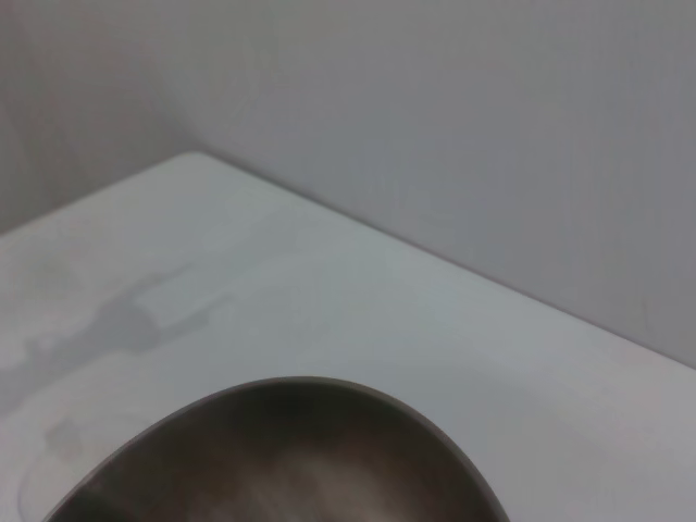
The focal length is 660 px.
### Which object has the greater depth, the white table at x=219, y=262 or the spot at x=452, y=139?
The white table at x=219, y=262.

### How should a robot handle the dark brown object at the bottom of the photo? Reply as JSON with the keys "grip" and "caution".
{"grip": "hold it gently but firmly", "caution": "keep it level in case there is something in it"}

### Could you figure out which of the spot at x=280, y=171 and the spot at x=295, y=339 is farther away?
The spot at x=280, y=171.

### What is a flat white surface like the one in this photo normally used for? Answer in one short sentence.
It is normally used for putting things on.

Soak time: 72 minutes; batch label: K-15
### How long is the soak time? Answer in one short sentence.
The soak time is 72 minutes.

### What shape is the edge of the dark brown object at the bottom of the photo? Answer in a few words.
Smooth and curved, like an arc

